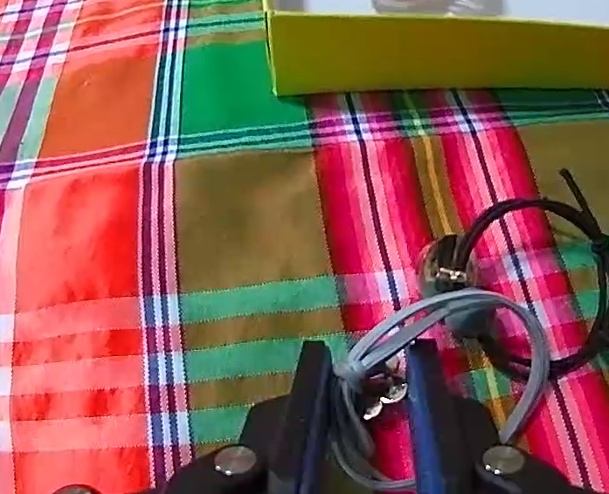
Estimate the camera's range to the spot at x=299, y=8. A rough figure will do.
Roughly 20 centimeters.
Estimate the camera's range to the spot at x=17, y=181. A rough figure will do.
Roughly 16 centimeters.
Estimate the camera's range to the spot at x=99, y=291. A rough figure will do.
Roughly 14 centimeters.
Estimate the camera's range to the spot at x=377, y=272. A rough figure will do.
Roughly 14 centimeters.
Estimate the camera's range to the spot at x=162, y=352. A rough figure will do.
Roughly 13 centimeters.
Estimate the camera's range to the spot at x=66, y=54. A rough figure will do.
Roughly 19 centimeters.
